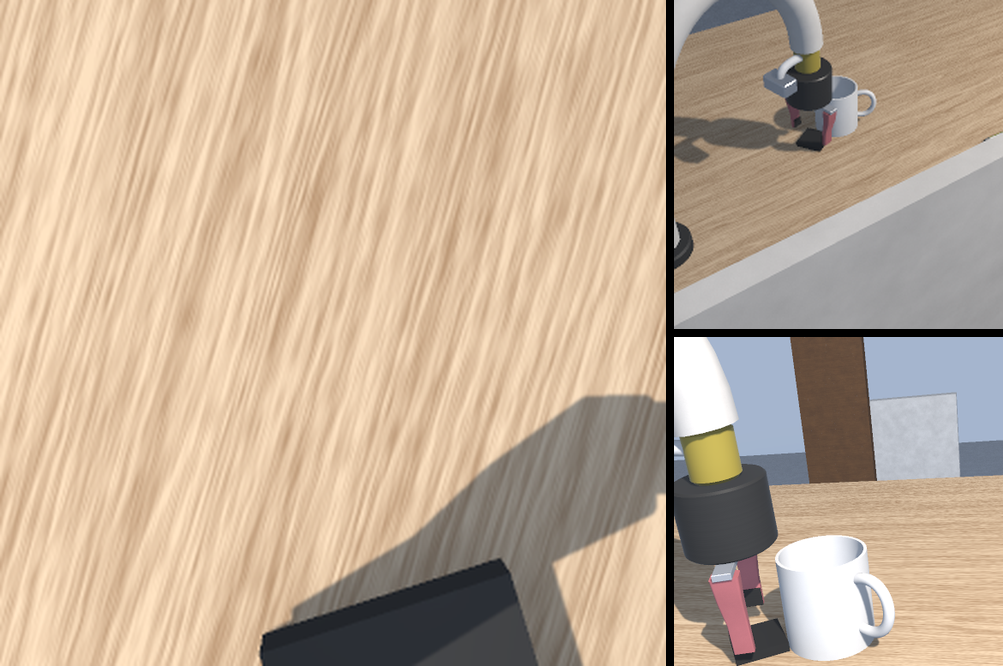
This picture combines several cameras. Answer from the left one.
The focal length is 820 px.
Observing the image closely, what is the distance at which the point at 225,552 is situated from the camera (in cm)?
16.4

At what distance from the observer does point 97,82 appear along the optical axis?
16.1 cm

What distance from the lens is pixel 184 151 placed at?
162 millimetres

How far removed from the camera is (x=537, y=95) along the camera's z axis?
0.528 ft

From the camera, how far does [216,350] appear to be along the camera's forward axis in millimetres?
163
